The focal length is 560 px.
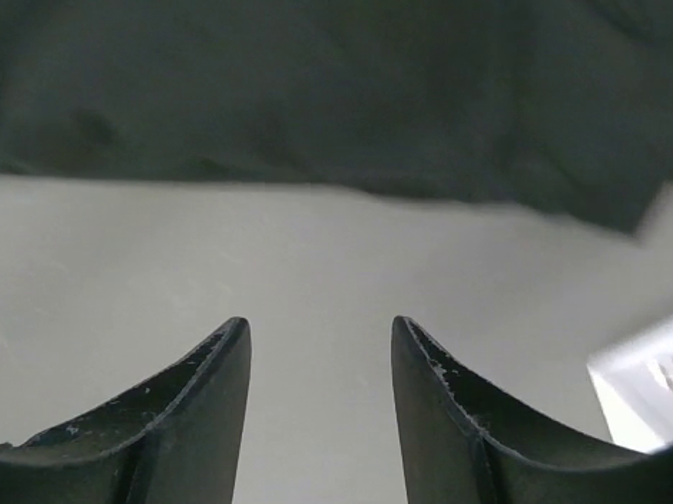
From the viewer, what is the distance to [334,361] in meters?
0.30

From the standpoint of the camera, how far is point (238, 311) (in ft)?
0.91

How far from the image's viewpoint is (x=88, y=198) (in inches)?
9.70

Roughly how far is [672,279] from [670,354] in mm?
40

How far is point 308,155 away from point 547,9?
0.372 ft

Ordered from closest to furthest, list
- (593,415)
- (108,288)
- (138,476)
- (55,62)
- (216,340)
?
(138,476) → (216,340) → (55,62) → (108,288) → (593,415)

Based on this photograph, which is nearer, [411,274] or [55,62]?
[55,62]

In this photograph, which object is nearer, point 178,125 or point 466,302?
point 178,125

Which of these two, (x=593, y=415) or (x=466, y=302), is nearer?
(x=466, y=302)

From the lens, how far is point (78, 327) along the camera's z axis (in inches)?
10.60

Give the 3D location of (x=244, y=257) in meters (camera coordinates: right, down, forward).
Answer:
(-0.044, 0.002, 0.267)

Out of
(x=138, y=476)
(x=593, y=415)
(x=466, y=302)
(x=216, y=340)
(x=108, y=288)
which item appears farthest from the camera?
(x=593, y=415)

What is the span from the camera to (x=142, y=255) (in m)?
0.26

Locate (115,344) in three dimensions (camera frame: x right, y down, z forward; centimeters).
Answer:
(-10.9, 4.6, 27.5)

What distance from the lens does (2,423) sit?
0.28 metres

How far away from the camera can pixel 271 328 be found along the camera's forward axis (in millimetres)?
283

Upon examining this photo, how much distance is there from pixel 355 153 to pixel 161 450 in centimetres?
17.8

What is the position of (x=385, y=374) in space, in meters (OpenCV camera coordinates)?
(0.027, 0.066, 0.303)

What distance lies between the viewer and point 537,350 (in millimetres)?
311

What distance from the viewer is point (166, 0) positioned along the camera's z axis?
0.697ft

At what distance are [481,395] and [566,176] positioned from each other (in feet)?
0.63

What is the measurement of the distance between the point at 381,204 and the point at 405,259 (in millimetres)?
32

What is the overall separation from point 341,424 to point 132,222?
6.17 inches
